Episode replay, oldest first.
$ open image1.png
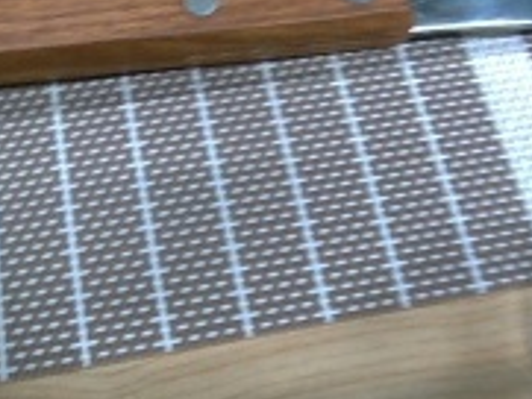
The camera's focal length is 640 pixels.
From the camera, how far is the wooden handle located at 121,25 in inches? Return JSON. {"answer_in": 4.0}
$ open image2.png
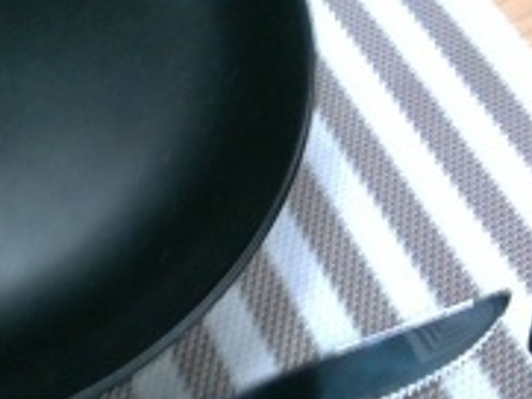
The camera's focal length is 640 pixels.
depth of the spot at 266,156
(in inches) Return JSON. {"answer_in": 6.3}
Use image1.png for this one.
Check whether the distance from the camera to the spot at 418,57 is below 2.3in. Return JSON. {"answer": false}
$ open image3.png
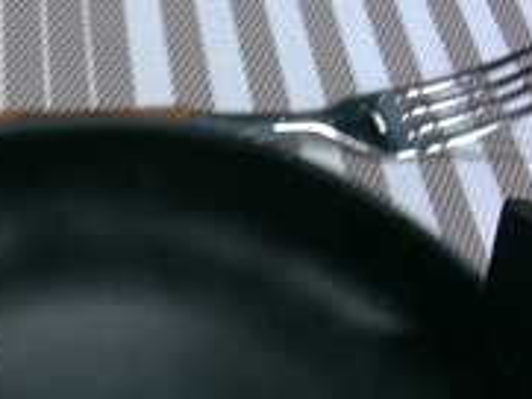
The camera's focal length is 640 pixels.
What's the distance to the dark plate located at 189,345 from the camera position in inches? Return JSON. {"answer_in": 5.8}
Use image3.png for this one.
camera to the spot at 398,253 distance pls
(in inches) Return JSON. {"answer_in": 6.0}
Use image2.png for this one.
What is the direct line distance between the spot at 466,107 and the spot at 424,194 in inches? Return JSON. {"answer_in": 1.3}
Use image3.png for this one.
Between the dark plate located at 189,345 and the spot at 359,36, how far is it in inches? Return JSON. {"answer_in": 4.6}
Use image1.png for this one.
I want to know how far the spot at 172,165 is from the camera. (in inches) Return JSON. {"answer_in": 4.2}
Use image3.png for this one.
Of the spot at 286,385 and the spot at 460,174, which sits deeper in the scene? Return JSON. {"answer": "spot at 460,174"}
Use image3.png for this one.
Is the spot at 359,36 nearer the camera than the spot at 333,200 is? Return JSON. {"answer": false}
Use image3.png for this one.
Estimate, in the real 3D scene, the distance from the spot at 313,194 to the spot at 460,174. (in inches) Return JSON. {"answer_in": 2.4}
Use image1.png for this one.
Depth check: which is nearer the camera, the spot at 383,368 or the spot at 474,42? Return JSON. {"answer": "spot at 383,368"}
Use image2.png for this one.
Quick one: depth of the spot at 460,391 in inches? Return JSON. {"answer_in": 6.3}
